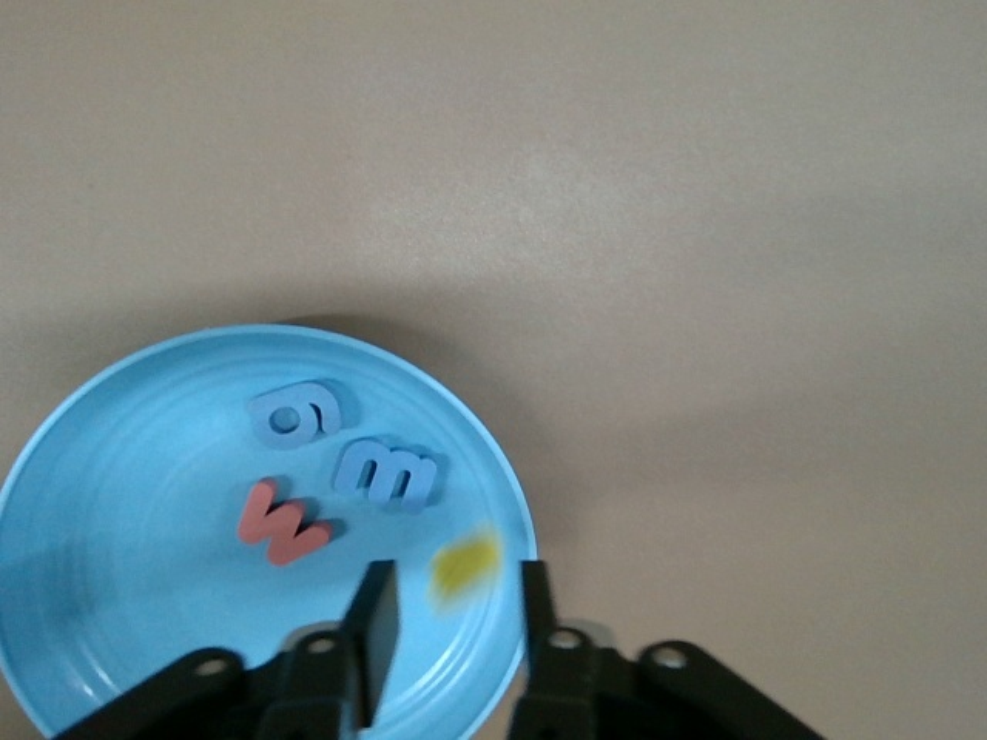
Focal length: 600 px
forward fingertip travel left to the red letter at (279, 524)	2.6 inches.
claw alignment to the blue plate at (124, 618)	Left by 5.3 inches / down by 1.8 inches.
sideways alignment to the red letter at (279, 524)	Left by 2.9 inches.
claw tip to the blurred yellow letter at (468, 563) distance	3.3 inches.
the blue plate at (124, 618) camera range	9.2 inches.
